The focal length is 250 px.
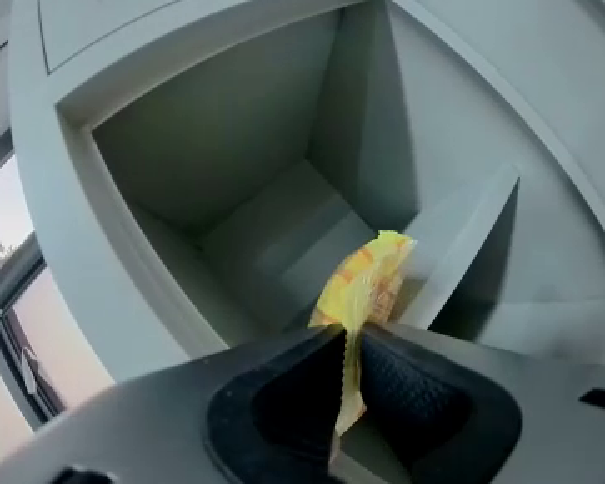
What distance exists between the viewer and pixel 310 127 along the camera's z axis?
0.421 meters

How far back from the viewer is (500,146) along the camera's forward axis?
0.575 feet

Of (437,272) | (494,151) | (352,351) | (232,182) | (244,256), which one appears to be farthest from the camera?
(244,256)

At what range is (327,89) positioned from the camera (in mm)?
312

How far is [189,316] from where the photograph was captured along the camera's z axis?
100 mm

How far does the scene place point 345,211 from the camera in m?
0.526

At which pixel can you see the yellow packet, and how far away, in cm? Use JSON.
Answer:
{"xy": [365, 279], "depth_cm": 11.2}

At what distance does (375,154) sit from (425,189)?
0.296ft

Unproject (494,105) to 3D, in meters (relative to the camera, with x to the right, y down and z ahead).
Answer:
(0.160, -0.113, 0.154)

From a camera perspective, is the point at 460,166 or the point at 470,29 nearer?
the point at 470,29

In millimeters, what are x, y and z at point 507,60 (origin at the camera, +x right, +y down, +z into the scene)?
(149, -132, 118)

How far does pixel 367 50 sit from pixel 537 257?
1.023ft

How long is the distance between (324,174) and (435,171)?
0.284 meters

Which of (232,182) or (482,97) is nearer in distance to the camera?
(482,97)

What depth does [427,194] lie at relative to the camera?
1.013 ft

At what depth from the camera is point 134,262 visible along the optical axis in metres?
0.093

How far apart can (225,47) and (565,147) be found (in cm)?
26.3

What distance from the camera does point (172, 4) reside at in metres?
0.110
